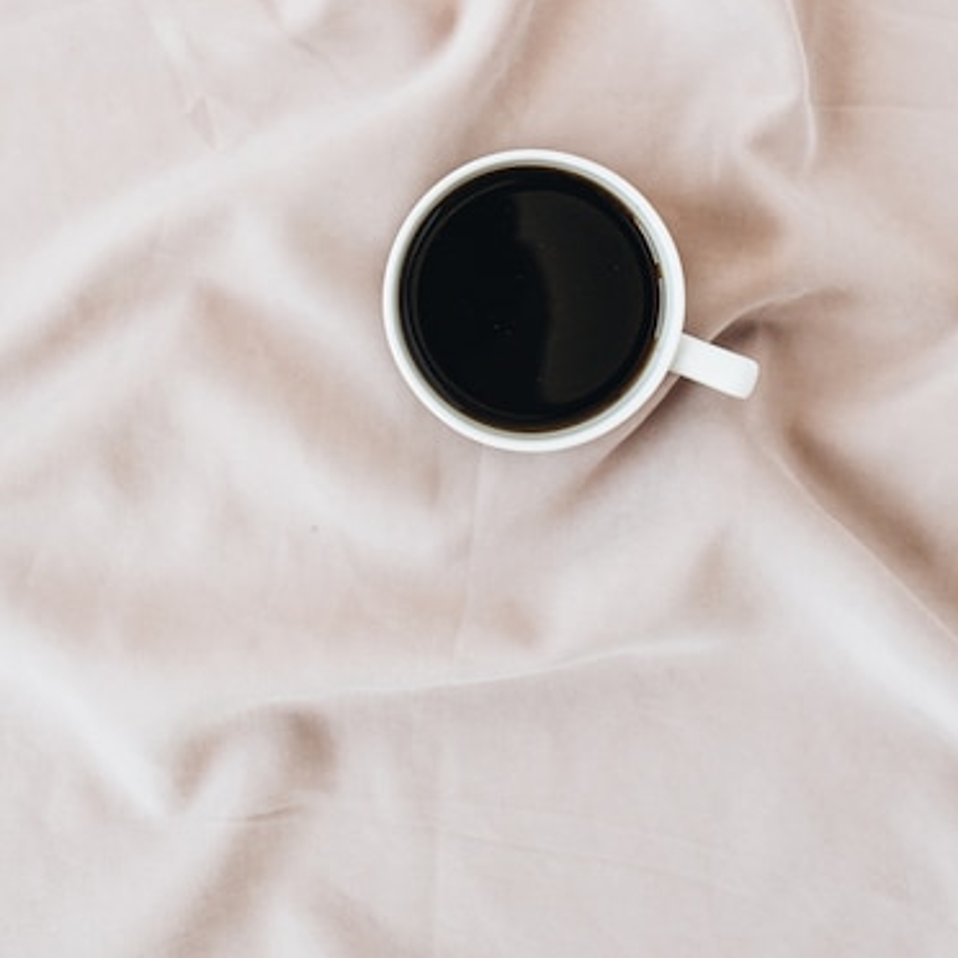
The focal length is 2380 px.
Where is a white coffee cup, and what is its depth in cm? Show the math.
Pixel: (542, 261)
Edge pixels: (392, 245), (755, 382)
Span in pixels = √((755 - 392)² + (382 - 245)²) = 388 px
Real span ≈ 11.0 cm
Depth = focal length · real span / span in pixels = 2380 · 11.0 / 388 = 67.5 cm
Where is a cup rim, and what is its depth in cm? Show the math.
Pixel: (663, 323)
Edge pixels: (387, 341), (681, 271)
Span in pixels = √((681 - 387)² + (341 - 271)²) = 302 px
Real span ≈ 8.4 cm
Depth = focal length · real span / span in pixels = 2380 · 8.4 / 302 = 66.2 cm
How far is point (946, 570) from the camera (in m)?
0.699
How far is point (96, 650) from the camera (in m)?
0.689
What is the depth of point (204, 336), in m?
0.699
